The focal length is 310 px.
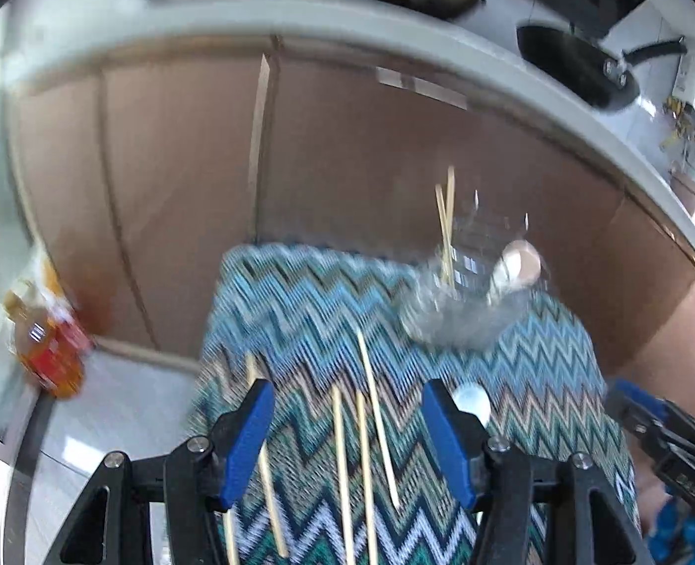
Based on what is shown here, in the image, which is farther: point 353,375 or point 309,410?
point 353,375

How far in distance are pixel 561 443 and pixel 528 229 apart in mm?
314

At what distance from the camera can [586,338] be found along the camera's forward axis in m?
0.42

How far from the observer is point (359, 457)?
0.790ft

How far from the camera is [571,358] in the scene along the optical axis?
0.38m

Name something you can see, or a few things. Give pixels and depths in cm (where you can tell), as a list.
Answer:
- amber bottle [48, 352]
- black pan [582, 64]
- clear glass holder [458, 297]
- zigzag-patterned cloth [304, 317]: 34.7 cm

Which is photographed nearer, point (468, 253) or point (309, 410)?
point (309, 410)

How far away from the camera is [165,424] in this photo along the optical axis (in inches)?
23.37

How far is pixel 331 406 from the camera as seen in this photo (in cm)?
27.3

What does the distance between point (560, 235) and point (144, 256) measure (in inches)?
27.94

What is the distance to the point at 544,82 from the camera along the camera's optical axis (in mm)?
254

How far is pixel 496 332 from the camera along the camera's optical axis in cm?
33.5

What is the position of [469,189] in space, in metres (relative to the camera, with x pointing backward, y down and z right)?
(-0.375, -0.127, 0.164)

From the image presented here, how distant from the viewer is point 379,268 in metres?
0.44

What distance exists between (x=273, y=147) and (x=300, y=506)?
0.38 m

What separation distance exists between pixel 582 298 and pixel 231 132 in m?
0.70

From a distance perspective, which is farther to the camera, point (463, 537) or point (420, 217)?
point (420, 217)

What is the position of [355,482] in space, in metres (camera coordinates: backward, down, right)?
(-0.222, 0.171, 0.006)
